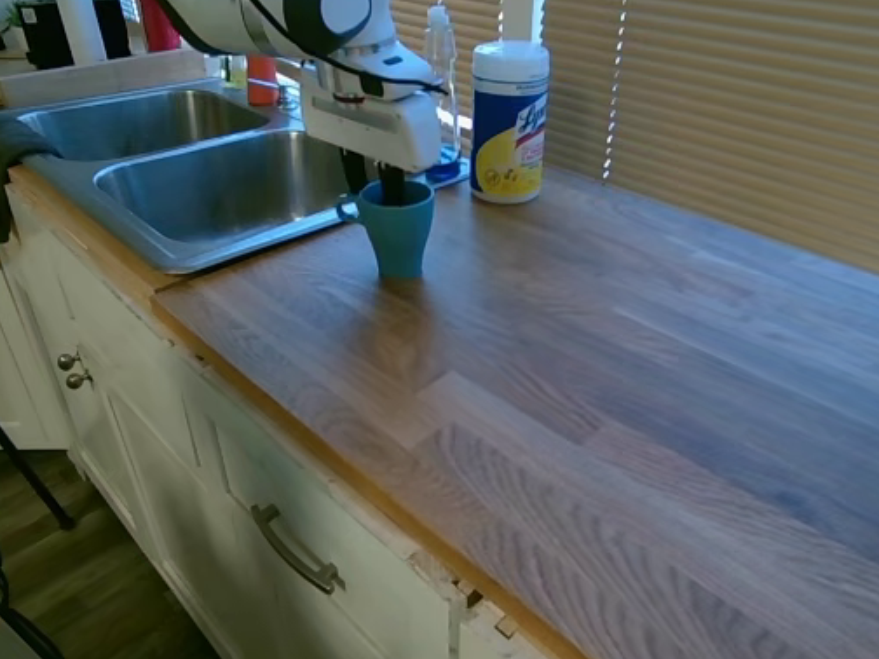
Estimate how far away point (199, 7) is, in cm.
60.2
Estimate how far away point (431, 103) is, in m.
0.691
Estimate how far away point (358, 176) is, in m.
0.808
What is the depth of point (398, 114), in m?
0.674
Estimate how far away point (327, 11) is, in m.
0.581
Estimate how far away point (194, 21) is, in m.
0.614
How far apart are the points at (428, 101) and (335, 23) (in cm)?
12.9
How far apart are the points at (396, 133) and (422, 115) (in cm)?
3.5
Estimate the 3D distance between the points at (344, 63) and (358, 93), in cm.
3.1
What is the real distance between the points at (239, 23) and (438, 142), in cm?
21.8
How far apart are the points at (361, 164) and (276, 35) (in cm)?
23.5
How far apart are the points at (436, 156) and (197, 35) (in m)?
0.249
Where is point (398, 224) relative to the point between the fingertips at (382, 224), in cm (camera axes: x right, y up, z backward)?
2.1, -0.3, 2.8
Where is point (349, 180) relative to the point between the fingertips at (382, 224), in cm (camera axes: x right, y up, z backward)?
-3.8, 5.0, 1.5
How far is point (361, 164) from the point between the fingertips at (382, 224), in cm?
7.5
